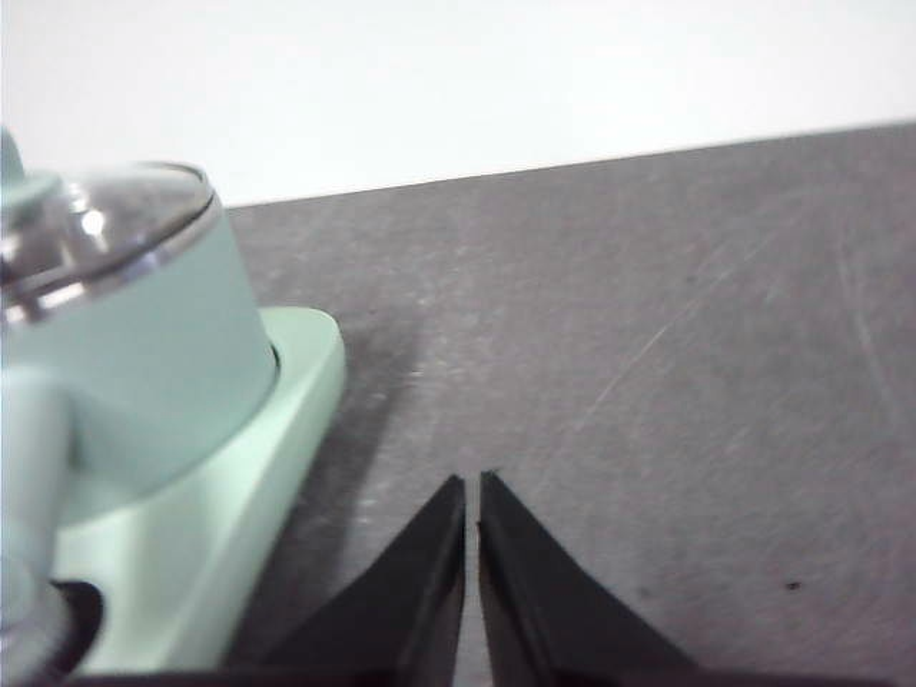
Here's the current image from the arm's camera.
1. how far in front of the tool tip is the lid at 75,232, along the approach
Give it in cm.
Estimated 15.0 cm.
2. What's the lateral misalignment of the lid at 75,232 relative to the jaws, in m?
0.156 m left, roughly.
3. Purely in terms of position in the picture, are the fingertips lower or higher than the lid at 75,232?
In the picture, the fingertips appear lower than the lid at 75,232.
